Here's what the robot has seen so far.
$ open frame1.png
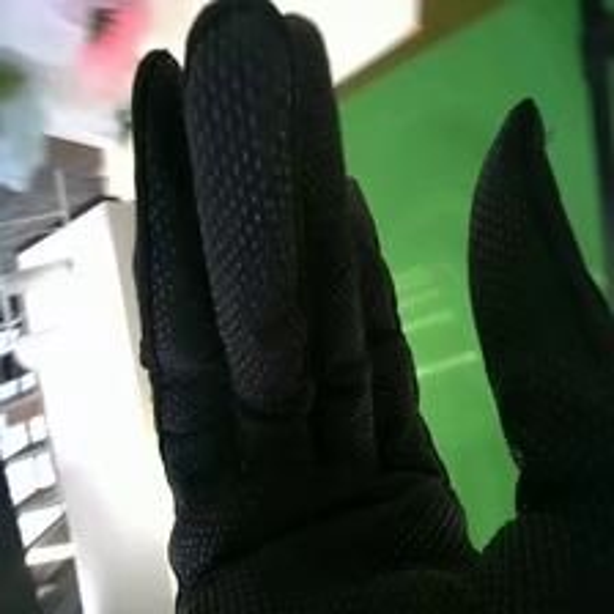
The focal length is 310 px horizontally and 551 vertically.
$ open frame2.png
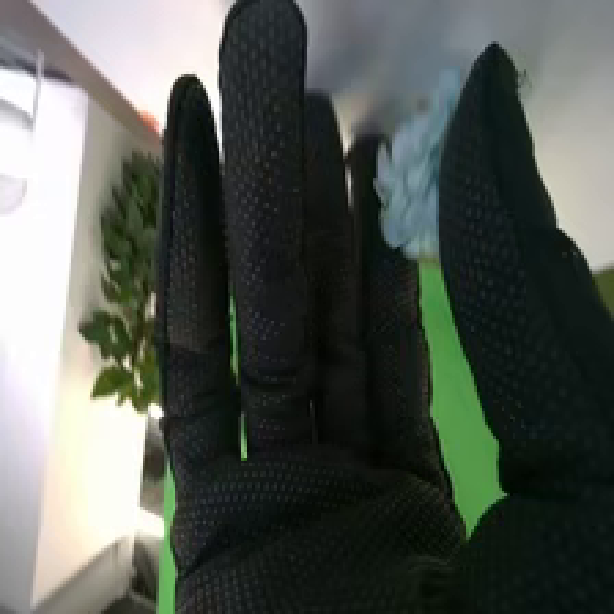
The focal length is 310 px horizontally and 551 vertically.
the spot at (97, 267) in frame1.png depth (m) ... 2.74
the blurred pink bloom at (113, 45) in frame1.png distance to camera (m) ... 0.16
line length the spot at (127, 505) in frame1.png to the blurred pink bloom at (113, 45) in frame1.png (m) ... 3.29
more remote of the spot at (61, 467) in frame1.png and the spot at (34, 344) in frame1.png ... spot at (61, 467) in frame1.png
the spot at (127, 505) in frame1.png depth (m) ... 2.83
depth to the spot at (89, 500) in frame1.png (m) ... 2.89
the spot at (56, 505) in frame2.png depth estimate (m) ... 2.46
